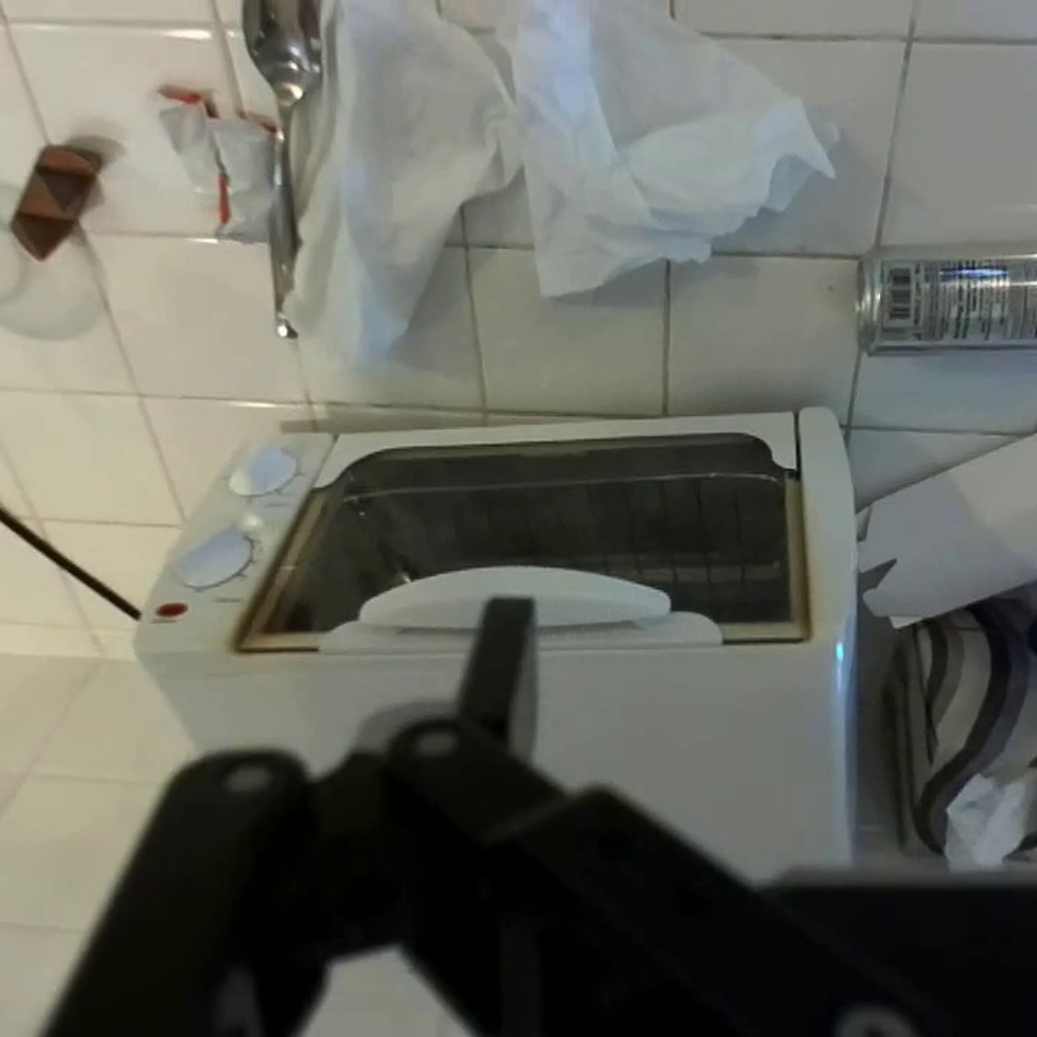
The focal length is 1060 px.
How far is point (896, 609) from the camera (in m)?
0.670
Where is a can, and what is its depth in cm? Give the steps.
Location: (995, 300)
Endpoints: (1025, 247), (1025, 350)
Size in the image = 350 − 247 = 103 px
Actual size ≈ 5.3 cm
Distance from the camera = focal length × actual size ÷ size in the image = 1060 × 5.3 ÷ 103 = 54.5 cm
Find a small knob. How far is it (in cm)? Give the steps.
Location: (208, 566)
Endpoints: (180, 583), (250, 540)
Size in the image = √((250 − 180)² + (583 − 540)²) = 82 px
Actual size ≈ 4.2 cm
Distance from the camera = focal length × actual size ÷ size in the image = 1060 × 4.2 ÷ 82 = 54.3 cm
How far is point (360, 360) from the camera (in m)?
0.596
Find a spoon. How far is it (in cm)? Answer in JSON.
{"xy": [304, 59], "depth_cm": 52.0}
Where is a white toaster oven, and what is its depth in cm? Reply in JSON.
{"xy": [656, 523], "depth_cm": 61.8}
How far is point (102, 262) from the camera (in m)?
0.622
